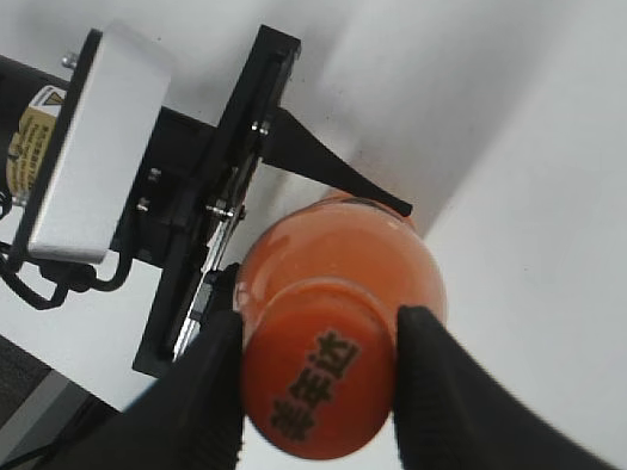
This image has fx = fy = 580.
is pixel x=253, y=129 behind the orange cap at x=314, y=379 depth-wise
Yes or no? yes
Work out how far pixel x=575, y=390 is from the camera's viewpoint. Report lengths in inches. 13 inches
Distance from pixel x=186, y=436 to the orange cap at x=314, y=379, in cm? 3 centimeters
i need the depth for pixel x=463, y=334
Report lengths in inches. 13 inches
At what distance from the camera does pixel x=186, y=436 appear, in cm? 8 centimeters
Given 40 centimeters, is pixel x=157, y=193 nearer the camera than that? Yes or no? yes
